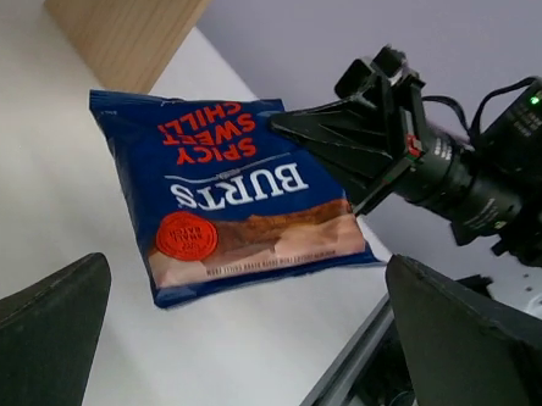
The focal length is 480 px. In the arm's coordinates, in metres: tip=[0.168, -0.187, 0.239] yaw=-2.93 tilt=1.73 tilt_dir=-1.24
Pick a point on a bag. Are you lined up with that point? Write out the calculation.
Bag: pixel (234, 209)
Where the gripper would land, going straight down: below the image
Offset right in the image ~ 0.020 m
Offset up in the image ~ 0.090 m
Image right, in the arm's axes = (cos(yaw), sin(yaw)) = (cos(-2.93), sin(-2.93)) = (-0.978, -0.210)
Image up, in the arm's axes = (-sin(yaw), cos(yaw)) = (0.210, -0.978)
Move = offset right * image right + offset up * image up = 0.020 * (-0.978, -0.210) + 0.090 * (0.210, -0.978) = (-0.001, -0.092) m
Goal = tip + move = (0.168, -0.187) + (-0.001, -0.092) = (0.167, -0.279) m
Distance to move = sqrt((-0.001)**2 + (-0.092)**2) = 0.092 m
Lined up (within 0.02 m)? 0.092 >= 0.02, so no
